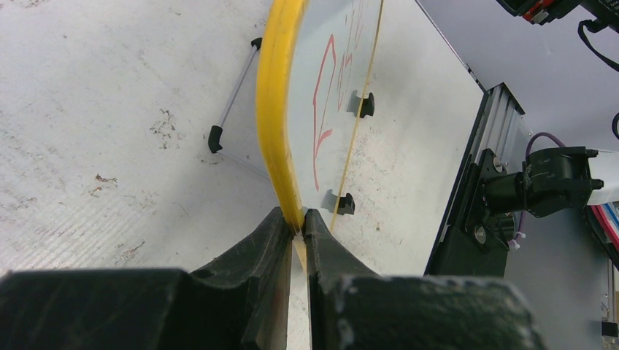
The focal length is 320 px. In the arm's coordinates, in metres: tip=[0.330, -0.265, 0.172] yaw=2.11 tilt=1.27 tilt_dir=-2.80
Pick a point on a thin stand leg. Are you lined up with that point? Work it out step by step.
Thin stand leg: pixel (233, 95)
Spot straight below the gripper: (204, 245)
Gap right in the picture ≈ 0.011 m
Gap up in the picture ≈ 0.153 m
Picture right, in the arm's axes = (cos(yaw), sin(yaw)) = (cos(2.11), sin(2.11)) = (-0.513, 0.858)
Picture up, in the arm's axes = (-sin(yaw), cos(yaw)) = (-0.858, -0.513)
Move = gap right · picture right + gap up · picture up = 0.011 · (-0.513, 0.858) + 0.153 · (-0.858, -0.513) = (-0.137, -0.069) m
Goal = tip + move = (0.330, -0.265) + (-0.137, -0.069) = (0.193, -0.334) m
Length of the move = √((-0.137)² + (-0.069)²) = 0.153 m
Lined up (within 0.02 m)? 0.153 ≥ 0.02, so no
